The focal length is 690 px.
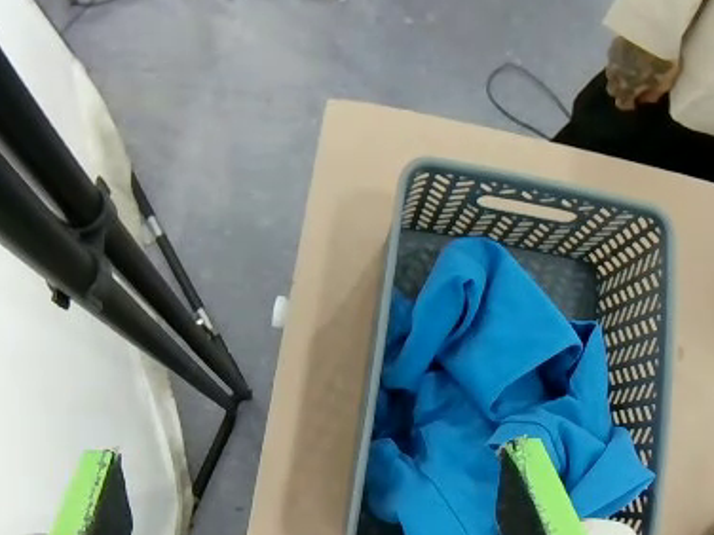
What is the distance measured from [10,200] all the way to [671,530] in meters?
0.601

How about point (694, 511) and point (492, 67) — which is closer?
point (694, 511)

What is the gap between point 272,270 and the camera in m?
1.472

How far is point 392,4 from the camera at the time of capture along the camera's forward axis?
169.2 cm

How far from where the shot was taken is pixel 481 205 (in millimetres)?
549

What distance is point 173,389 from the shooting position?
1.412 metres

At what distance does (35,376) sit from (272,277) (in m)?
0.758

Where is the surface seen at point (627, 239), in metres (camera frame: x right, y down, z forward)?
(0.228, -0.023, 0.553)

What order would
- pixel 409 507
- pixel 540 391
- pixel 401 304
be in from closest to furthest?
1. pixel 409 507
2. pixel 540 391
3. pixel 401 304

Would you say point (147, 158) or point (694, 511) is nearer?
point (694, 511)

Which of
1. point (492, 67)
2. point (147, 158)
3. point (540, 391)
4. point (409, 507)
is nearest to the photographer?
point (409, 507)

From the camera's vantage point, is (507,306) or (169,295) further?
(169,295)

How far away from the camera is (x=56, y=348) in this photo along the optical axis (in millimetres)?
845

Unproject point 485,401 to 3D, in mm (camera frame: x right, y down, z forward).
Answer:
(84, 87, 442)

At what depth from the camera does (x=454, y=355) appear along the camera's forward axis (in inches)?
19.08

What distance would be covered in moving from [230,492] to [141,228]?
58.8cm

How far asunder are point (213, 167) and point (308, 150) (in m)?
0.219

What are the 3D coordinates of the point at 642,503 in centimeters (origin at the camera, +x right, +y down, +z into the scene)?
(21.1, 17.4, 46.0)

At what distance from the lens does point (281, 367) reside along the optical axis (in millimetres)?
566

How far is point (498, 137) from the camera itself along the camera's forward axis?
650mm

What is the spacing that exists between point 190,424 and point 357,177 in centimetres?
94.2

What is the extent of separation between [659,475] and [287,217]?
3.767ft

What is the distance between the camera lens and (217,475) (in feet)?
4.488
